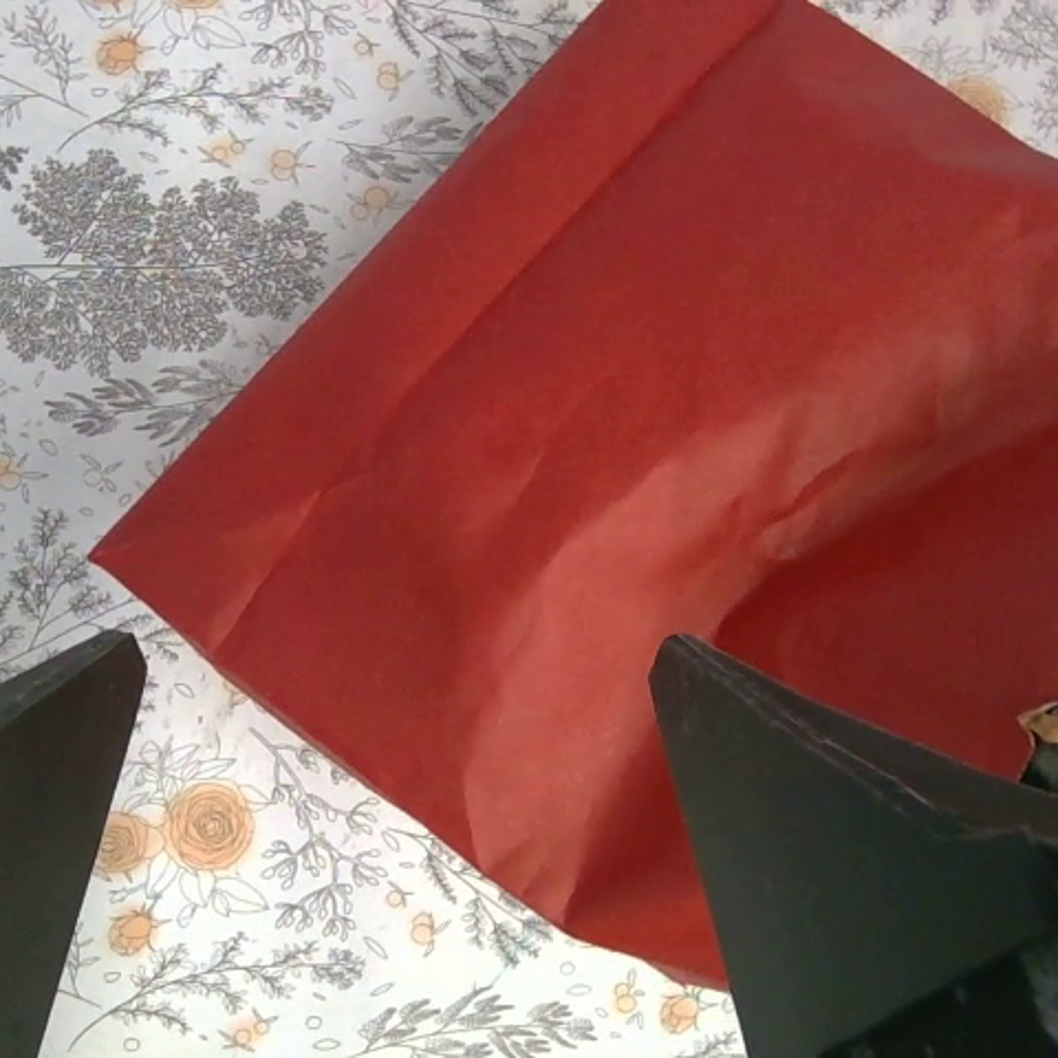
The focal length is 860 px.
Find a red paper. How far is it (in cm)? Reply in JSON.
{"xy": [730, 358], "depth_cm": 26.6}
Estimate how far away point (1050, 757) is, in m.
0.21
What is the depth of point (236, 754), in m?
0.38
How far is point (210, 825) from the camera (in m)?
0.38
